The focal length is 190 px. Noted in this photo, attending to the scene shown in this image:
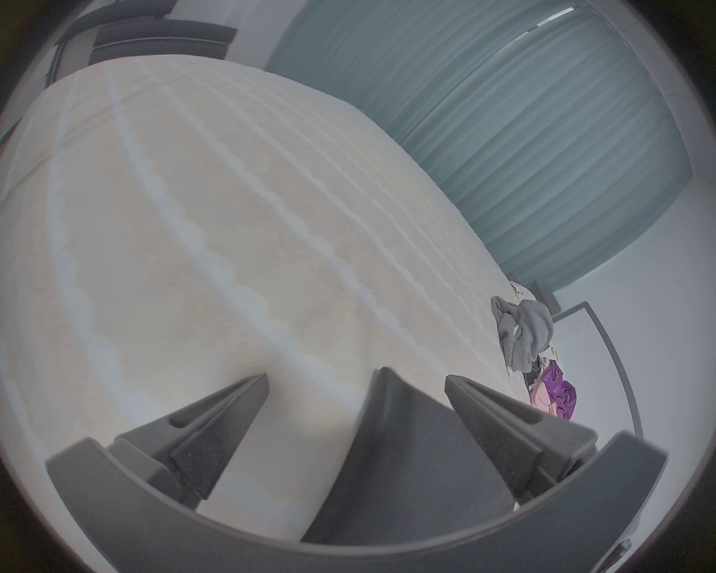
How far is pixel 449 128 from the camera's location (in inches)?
39.11

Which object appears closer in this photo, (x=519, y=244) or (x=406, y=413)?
(x=406, y=413)

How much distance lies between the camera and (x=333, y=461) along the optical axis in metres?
0.08

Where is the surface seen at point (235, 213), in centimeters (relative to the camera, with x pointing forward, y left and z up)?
(12.0, 8.7, 5.2)

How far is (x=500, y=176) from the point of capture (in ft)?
3.31

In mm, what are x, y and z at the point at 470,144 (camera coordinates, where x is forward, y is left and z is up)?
(994, -752, 952)

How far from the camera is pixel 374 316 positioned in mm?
157

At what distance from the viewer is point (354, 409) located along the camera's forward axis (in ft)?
0.36

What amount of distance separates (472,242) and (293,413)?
835 mm

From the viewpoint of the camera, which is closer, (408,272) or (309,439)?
(309,439)

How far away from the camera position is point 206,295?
0.286ft

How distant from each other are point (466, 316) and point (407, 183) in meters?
0.38

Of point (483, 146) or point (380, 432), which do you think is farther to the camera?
point (483, 146)

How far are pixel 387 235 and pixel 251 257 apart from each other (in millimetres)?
171

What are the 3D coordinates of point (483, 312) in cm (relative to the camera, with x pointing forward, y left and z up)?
(35.9, -26.5, -5.3)

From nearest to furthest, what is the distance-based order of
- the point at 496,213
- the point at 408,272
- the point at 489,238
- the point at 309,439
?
the point at 309,439 → the point at 408,272 → the point at 496,213 → the point at 489,238

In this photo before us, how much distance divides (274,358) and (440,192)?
3.439ft

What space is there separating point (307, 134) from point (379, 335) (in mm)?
320

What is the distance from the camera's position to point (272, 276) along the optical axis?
4.63 inches

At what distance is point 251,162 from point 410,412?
0.26 meters

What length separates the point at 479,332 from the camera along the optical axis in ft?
0.97

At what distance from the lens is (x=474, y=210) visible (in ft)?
3.98

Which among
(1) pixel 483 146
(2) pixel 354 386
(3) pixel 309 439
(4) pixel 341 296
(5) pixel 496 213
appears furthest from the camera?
(5) pixel 496 213
